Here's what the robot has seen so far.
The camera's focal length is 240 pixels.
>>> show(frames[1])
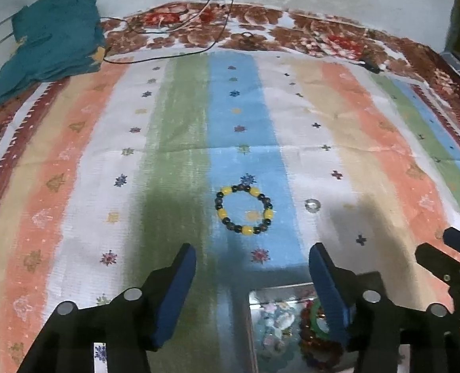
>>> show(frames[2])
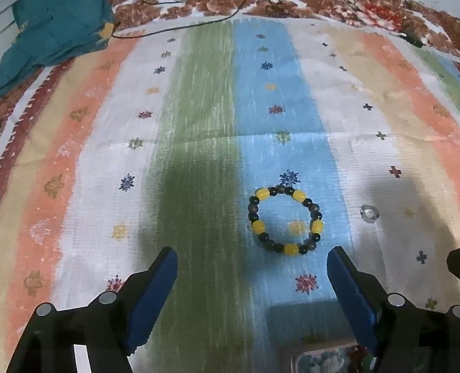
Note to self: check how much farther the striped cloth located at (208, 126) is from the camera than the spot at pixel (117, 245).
3.2 inches
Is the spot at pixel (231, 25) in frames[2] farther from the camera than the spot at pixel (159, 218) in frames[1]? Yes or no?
Yes
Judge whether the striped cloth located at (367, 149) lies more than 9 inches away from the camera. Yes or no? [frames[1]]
Yes
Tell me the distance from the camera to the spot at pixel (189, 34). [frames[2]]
17.9 inches
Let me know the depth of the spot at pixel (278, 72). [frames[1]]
22.0 inches
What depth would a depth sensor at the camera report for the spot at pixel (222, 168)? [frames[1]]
14.1 inches
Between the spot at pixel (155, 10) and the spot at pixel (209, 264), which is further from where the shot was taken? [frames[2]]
The spot at pixel (155, 10)
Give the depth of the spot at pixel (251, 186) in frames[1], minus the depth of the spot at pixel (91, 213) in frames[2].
3.7 inches
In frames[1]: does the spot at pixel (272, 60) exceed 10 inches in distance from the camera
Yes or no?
Yes
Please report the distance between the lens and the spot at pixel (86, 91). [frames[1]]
19.0 inches
